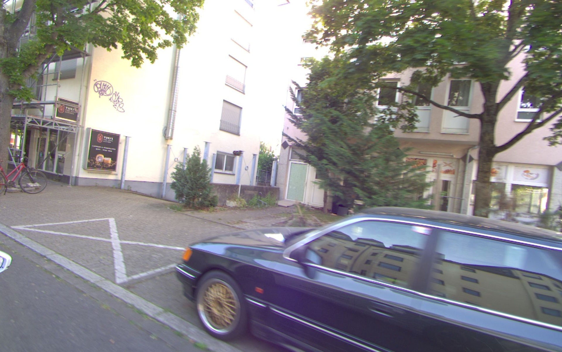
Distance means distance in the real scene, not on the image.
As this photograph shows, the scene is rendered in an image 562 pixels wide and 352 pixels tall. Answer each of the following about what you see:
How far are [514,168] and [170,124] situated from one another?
15492 mm

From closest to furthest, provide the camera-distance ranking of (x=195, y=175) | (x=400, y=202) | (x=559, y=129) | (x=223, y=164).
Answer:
(x=400, y=202), (x=559, y=129), (x=195, y=175), (x=223, y=164)

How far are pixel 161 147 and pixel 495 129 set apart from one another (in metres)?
13.7

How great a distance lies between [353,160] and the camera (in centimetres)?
581

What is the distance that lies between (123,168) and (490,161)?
1348cm

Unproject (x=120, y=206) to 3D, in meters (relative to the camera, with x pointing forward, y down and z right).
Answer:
(8.54, 0.65, -4.80)

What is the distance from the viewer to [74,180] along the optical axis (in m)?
11.6

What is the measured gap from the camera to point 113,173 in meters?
12.8

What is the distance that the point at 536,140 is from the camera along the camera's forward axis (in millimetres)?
11341

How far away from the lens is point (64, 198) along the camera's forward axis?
9.07m

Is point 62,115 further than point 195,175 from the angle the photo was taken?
Yes

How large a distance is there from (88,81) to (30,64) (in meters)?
2.81

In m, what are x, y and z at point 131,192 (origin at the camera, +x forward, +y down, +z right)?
(13.34, 0.37, -6.95)

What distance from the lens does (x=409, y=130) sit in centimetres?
1015

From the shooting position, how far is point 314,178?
15381mm

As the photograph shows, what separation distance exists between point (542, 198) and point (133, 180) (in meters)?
18.1

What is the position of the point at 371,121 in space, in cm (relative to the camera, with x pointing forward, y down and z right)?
(562, -117, 173)

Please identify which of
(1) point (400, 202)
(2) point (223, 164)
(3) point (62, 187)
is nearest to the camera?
(1) point (400, 202)

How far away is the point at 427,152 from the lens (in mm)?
12917

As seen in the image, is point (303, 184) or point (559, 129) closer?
point (559, 129)

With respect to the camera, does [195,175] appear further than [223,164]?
No

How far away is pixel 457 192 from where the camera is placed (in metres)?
12.4

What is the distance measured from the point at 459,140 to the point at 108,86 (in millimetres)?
14571
